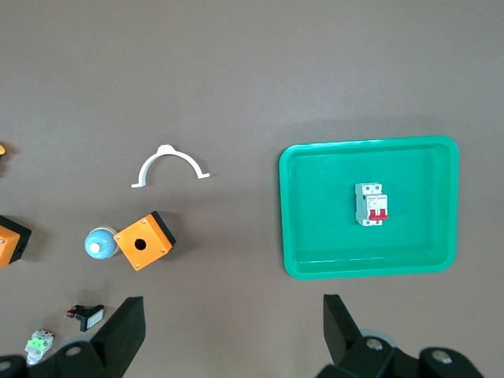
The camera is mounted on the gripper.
[request] Give the lateral move that would center the gripper on the breaker at <372, 213>. Give it in m.
[reply] right 0.222
[request] How much farther forward along the gripper's axis is the breaker at <372, 213> than the fingertips (m)? Digits only.
[reply] 0.369
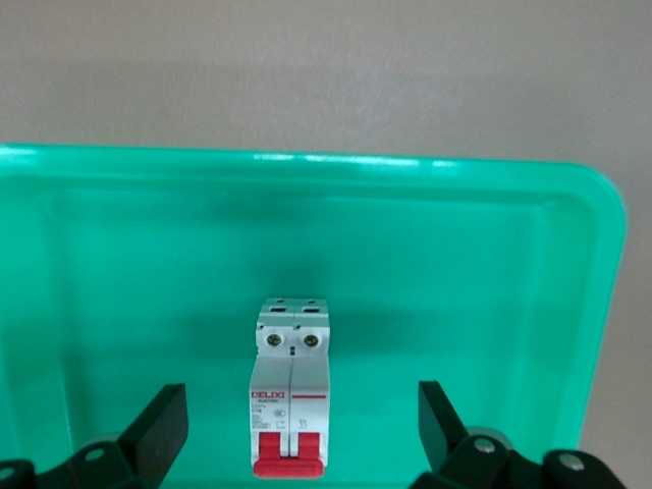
[request] Give the lateral move that would center the gripper on the green tray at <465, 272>. Give it in m.
[reply] right 0.092
[request] How much farther forward along the gripper's axis is the breaker than the fingertips (m)? Digits only.
[reply] 0.014
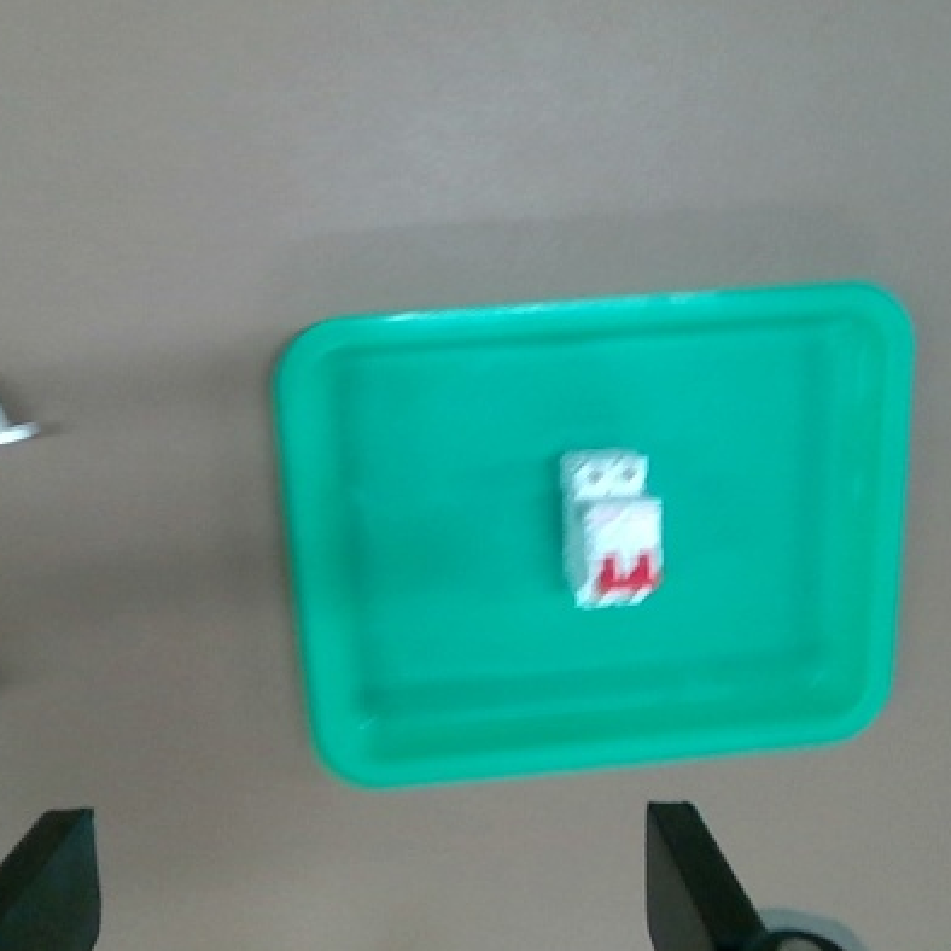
[request] Give the lateral move that would center the gripper on the green tray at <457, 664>. Give it in m.
[reply] right 0.029
[request] How much farther forward along the gripper's axis is the green tray than the fingertips (m)? Digits only.
[reply] 0.373
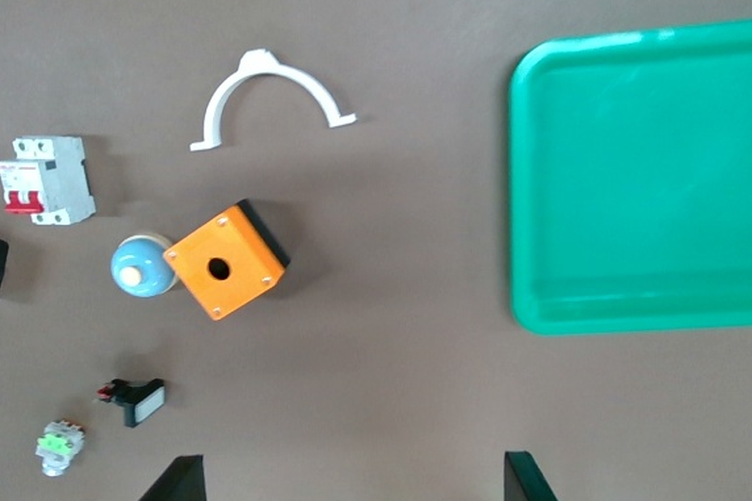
[request] Give the lateral move that would center the gripper on the green tray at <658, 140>. Give it in m.
[reply] right 0.255
[request] How much farther forward along the gripper's axis is the breaker at <45, 182> than the fingertips (m)? Digits only.
[reply] 0.290
